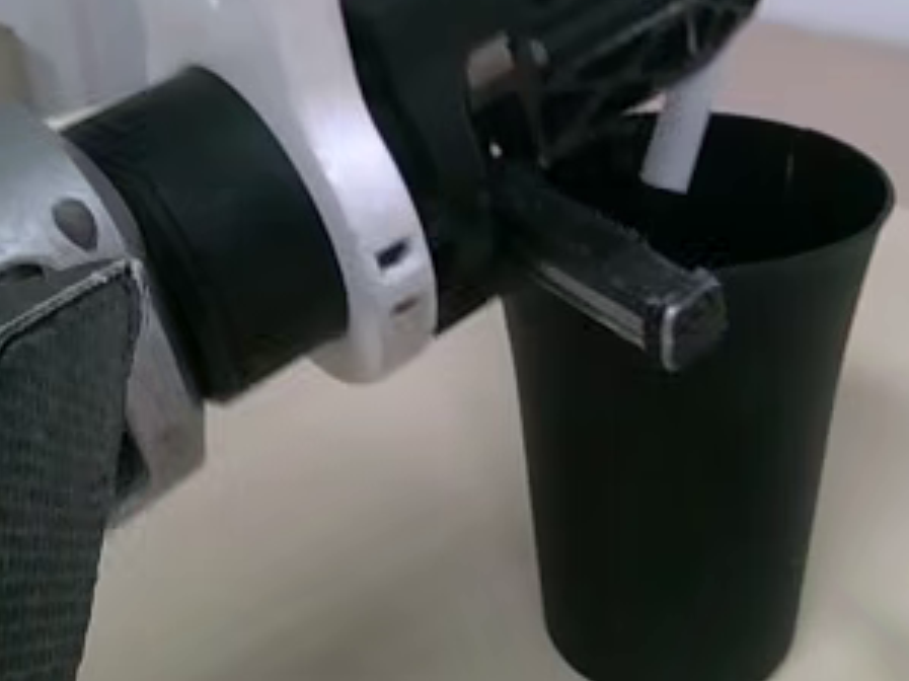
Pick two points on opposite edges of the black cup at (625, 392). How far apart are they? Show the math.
Real size ~ 6.3 cm
Endpoints: (519, 368), (824, 438)
Size in pixels = sqrt((824 - 519)**2 + (438 - 368)**2) = 313 px
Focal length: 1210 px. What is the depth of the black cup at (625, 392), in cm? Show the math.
Depth = focal length * real size / size in pixels = 1210 * 6.3 / 313 = 24.4 cm
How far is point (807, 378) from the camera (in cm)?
22.8
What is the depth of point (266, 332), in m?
0.163
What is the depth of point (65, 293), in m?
0.088
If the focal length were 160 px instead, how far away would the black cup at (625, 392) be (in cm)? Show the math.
Depth = focal length * real size / size in pixels = 160 * 6.3 / 313 = 3.2 cm
